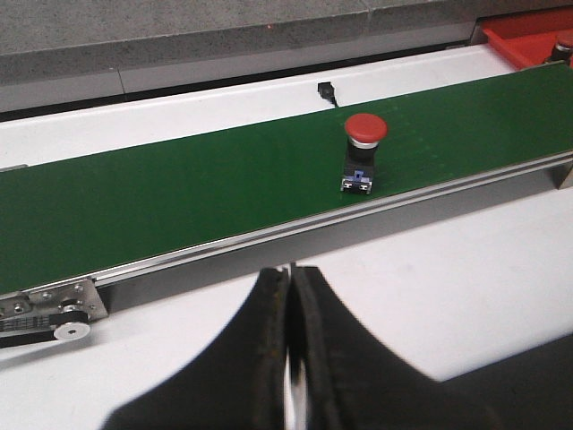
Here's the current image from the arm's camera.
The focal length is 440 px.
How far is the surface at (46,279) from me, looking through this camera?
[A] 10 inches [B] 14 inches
[B]
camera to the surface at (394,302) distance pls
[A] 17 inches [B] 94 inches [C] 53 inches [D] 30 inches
[A]
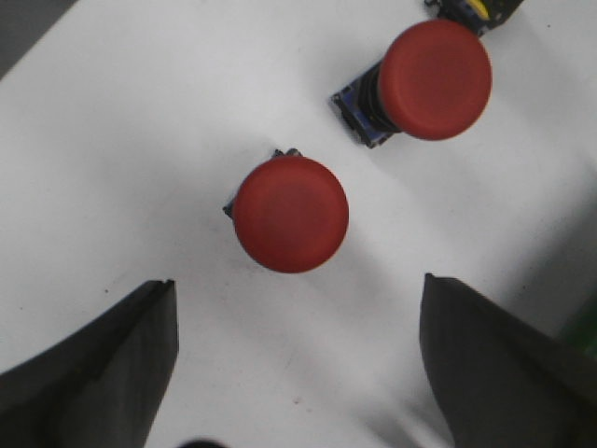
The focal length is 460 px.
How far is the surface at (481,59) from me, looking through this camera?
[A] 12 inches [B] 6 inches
[B]
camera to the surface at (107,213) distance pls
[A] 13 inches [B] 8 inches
[B]
